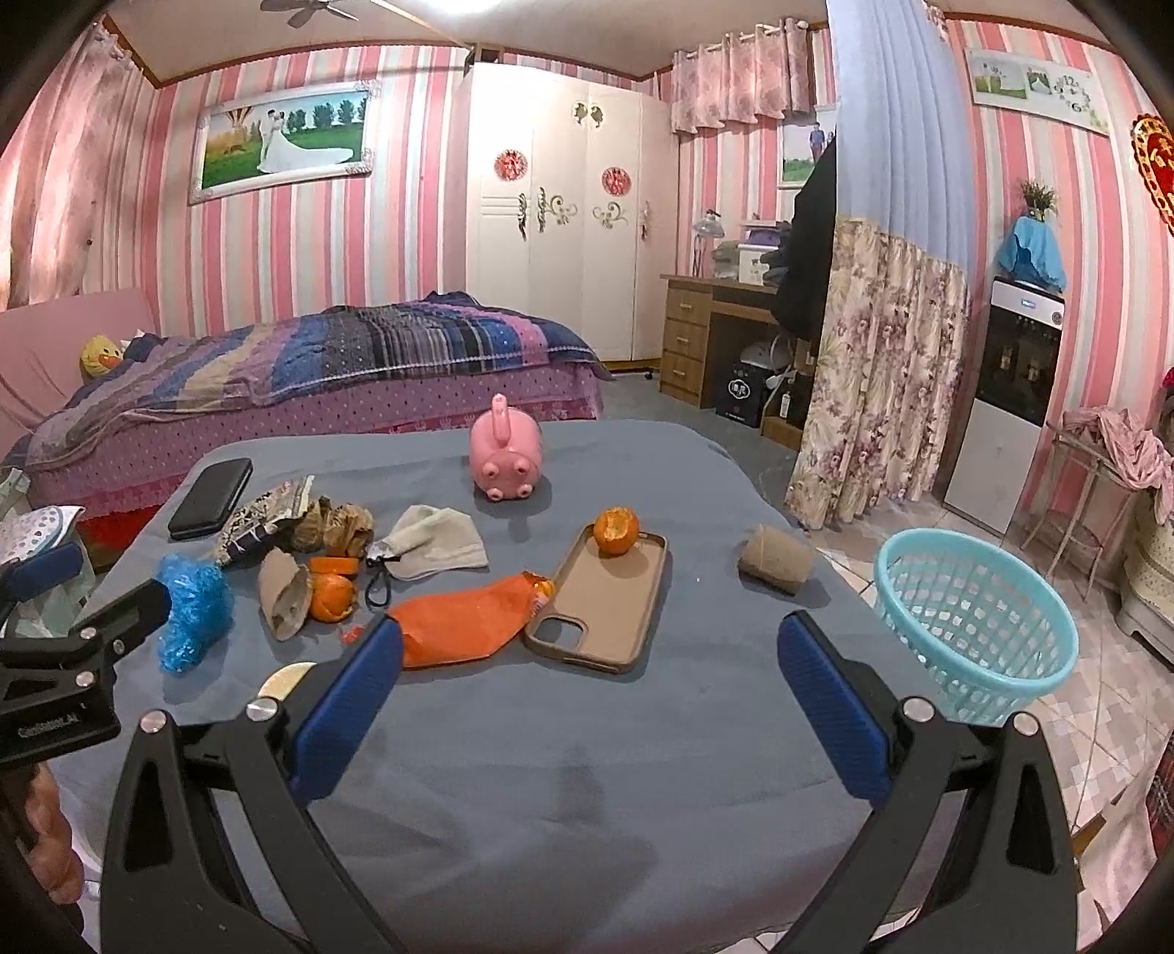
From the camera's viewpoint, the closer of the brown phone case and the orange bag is the orange bag.
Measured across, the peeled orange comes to 0.038 m.
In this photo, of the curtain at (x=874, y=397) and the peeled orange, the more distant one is the curtain.
